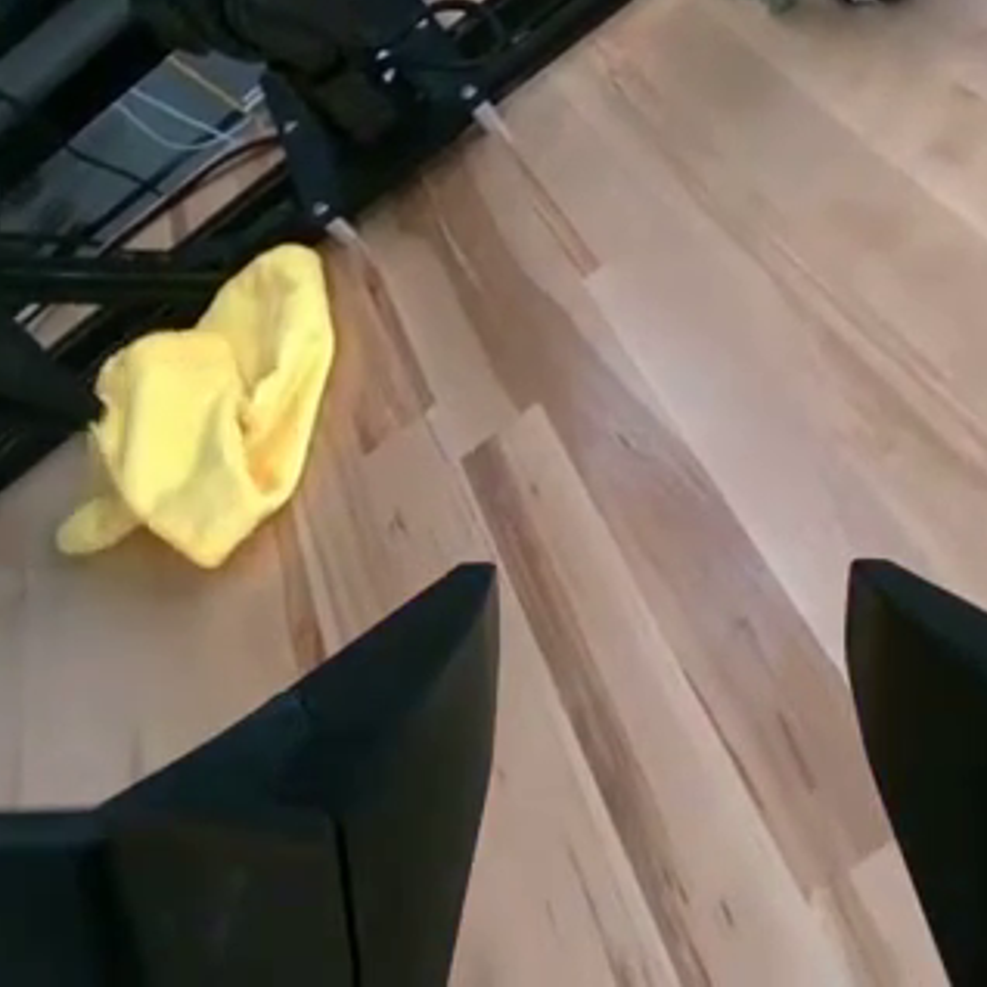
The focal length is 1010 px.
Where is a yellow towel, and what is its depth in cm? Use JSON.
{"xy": [209, 392], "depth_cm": 51.4}
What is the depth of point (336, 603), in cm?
43.5
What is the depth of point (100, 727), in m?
0.47
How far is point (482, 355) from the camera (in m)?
0.47
